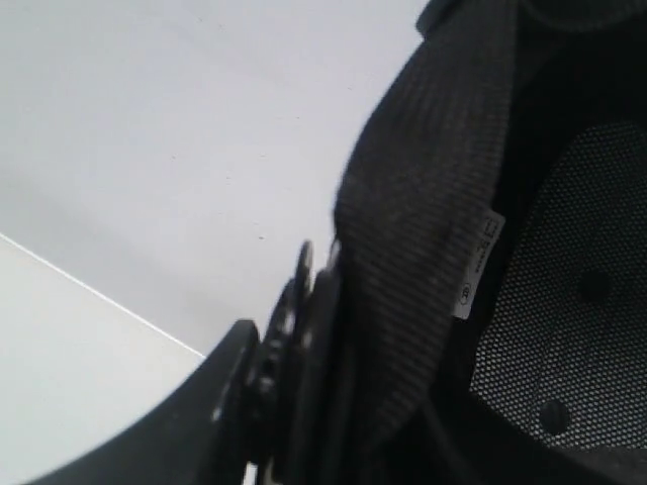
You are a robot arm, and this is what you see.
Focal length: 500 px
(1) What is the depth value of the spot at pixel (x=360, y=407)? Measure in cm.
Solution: Around 7.9 cm.
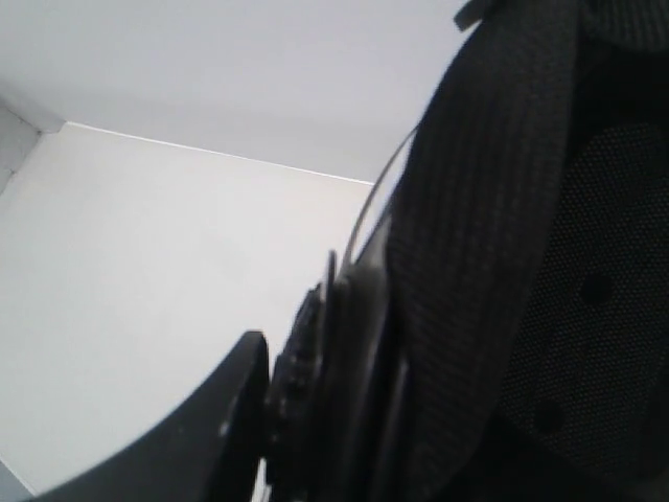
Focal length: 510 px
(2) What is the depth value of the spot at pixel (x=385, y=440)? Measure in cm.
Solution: Around 7.2 cm.
